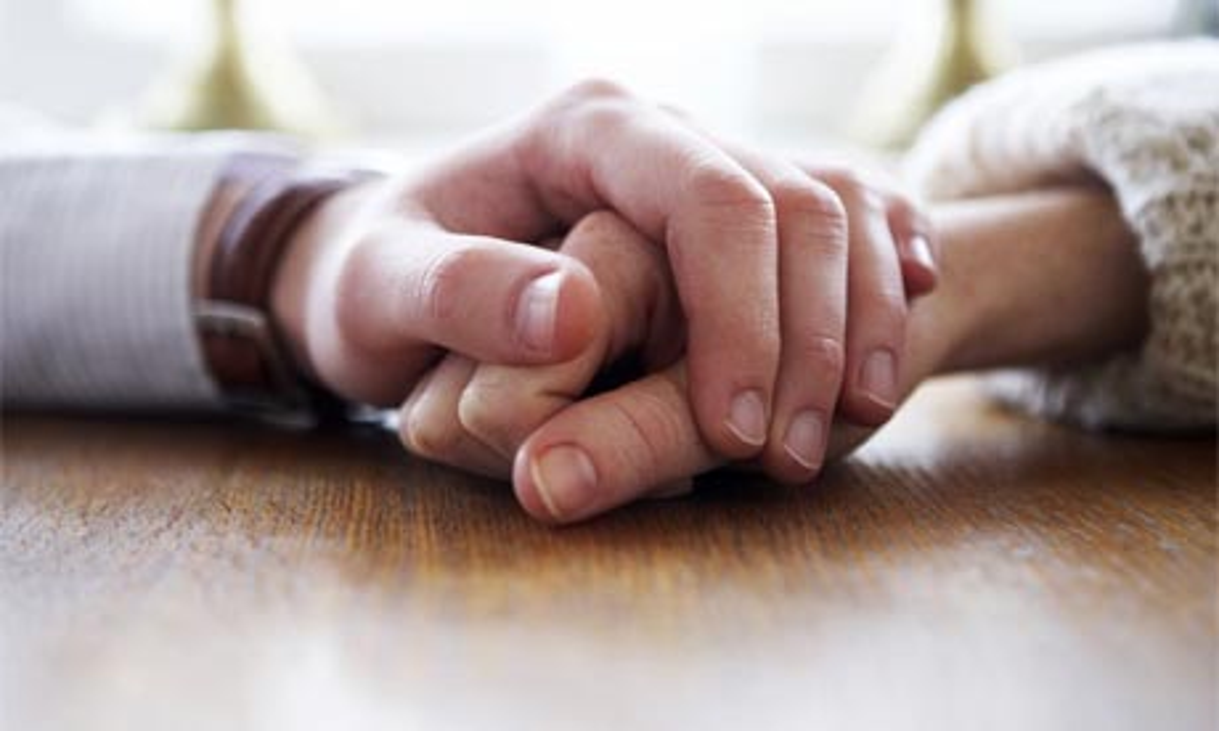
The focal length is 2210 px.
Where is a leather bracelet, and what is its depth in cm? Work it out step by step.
Position in the image: (250, 295)
Edge pixels: (250, 411), (271, 165)
Size in the image = √((271 - 250)² + (411 - 165)²) = 247 px
Physical size ≈ 5.7 cm
Distance from the camera = focal length × physical size / size in the image = 2210 × 5.7 / 247 = 51.0 cm
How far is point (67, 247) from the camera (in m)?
0.530
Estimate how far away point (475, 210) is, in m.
0.446
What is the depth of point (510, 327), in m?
0.391
